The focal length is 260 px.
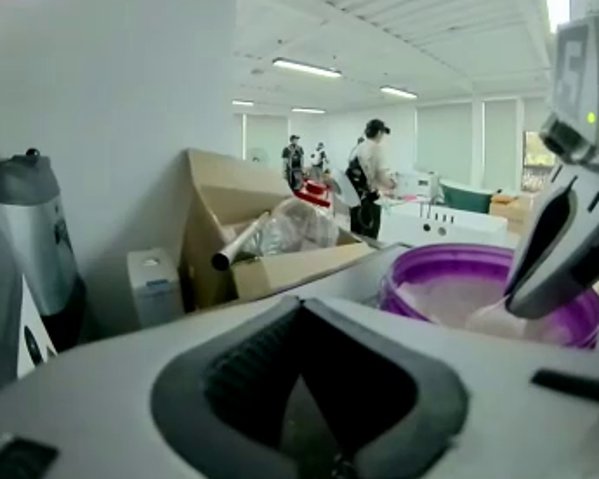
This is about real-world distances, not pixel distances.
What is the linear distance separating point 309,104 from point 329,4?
3766 mm

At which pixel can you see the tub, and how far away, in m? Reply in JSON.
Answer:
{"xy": [490, 283], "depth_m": 0.238}

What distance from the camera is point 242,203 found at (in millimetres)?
1193

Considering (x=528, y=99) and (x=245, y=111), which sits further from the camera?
(x=245, y=111)

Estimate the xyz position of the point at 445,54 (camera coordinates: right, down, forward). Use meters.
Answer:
(2.204, -2.600, 2.902)

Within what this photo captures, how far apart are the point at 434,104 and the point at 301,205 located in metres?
5.912

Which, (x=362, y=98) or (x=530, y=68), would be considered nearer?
(x=530, y=68)

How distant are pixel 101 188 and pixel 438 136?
613.2 cm

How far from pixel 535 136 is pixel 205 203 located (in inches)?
238.15

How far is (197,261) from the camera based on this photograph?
2.949ft

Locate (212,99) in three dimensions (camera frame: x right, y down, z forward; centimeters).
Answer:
(-44.5, -68.1, 114.3)

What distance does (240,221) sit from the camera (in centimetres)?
120.7

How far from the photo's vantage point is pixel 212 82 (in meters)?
1.109

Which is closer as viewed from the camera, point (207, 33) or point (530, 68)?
point (207, 33)

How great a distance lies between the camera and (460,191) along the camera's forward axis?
4.660 metres

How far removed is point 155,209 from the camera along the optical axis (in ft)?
3.760

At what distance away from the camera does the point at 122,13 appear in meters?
0.716

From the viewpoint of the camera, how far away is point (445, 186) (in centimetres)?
505.5
